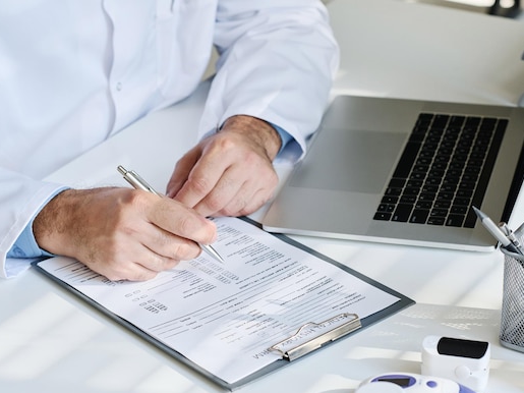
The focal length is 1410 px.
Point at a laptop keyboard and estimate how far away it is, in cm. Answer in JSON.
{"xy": [443, 170], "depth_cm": 161.8}
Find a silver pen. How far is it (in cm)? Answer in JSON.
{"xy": [148, 187], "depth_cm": 147.7}
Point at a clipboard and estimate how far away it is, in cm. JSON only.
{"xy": [277, 346], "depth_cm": 130.3}
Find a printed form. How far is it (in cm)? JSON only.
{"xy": [230, 297], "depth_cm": 138.7}
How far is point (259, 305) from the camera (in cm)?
137.1
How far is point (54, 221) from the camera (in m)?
1.466
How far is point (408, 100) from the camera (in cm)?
181.7
